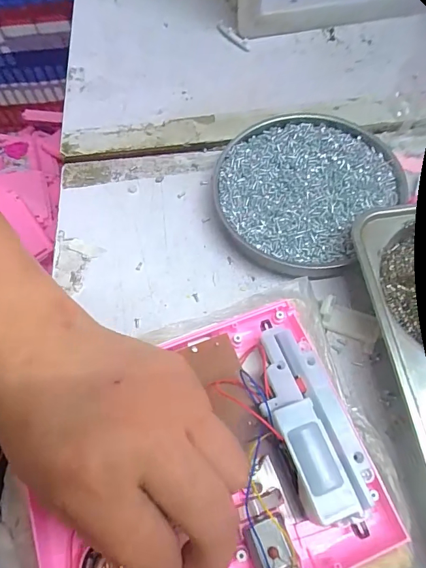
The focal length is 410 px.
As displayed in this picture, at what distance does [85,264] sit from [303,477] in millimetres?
210

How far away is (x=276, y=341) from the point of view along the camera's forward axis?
0.716 feet

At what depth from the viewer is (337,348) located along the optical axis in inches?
10.59

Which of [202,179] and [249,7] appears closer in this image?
[202,179]

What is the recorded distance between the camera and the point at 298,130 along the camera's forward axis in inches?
12.62

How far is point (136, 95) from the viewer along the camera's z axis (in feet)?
1.195

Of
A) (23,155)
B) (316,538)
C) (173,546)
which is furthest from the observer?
(23,155)

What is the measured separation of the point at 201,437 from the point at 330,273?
169mm

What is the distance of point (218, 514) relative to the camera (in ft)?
0.492

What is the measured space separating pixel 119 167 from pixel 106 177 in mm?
14

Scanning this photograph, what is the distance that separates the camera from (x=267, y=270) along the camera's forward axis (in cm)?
29.3

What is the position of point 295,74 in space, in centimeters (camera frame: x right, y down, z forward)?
(7.6, -19.3, 37.5)

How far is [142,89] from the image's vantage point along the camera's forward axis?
37.0 centimetres

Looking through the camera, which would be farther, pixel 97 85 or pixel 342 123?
pixel 97 85

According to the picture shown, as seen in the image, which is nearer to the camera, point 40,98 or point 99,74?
point 99,74

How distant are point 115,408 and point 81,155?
0.835 ft

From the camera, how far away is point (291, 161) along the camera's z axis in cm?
31.1

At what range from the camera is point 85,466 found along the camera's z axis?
5.39 inches

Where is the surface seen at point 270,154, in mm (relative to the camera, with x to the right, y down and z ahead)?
(44, -99, 313)

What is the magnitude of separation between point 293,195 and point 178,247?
0.306 ft

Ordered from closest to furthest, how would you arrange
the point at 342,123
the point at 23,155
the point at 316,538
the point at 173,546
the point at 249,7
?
the point at 173,546, the point at 316,538, the point at 342,123, the point at 249,7, the point at 23,155

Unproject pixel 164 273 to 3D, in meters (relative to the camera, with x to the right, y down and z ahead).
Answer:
(-0.036, -0.008, 0.299)

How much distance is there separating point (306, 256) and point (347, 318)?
1.98 inches
